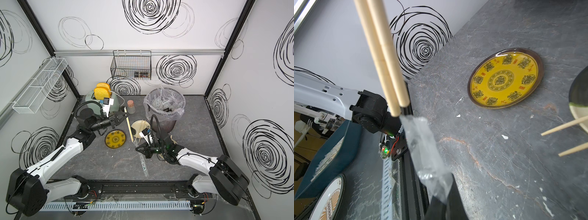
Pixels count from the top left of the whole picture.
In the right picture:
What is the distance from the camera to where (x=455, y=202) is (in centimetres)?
6.5

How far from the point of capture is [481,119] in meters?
0.26

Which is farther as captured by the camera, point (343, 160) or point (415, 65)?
point (415, 65)

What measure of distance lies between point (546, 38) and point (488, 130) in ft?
0.74

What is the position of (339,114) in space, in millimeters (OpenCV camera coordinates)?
(-249, 11, 314)

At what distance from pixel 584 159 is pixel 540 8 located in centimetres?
34.7

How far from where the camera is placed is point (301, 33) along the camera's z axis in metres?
0.46

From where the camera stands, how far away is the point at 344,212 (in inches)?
15.69

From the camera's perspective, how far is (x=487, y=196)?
0.622 ft

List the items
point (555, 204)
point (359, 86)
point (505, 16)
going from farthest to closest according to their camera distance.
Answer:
point (359, 86) > point (505, 16) > point (555, 204)

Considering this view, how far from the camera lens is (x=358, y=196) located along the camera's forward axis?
0.40 m

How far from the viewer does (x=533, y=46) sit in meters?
0.26

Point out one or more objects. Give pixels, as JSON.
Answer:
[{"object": "clear sleeve", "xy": [423, 150]}]

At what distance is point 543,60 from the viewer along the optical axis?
235 millimetres

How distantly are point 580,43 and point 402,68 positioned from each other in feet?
2.01

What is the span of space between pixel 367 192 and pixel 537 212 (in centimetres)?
42.2

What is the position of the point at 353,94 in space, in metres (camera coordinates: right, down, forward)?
(-0.223, -0.036, 0.325)

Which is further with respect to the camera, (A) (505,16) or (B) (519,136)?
(A) (505,16)
